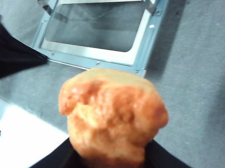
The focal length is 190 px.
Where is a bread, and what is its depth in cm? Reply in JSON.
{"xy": [111, 119], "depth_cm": 7.6}
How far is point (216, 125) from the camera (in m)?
0.240
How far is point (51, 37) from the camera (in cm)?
47.1
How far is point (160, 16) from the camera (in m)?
0.277
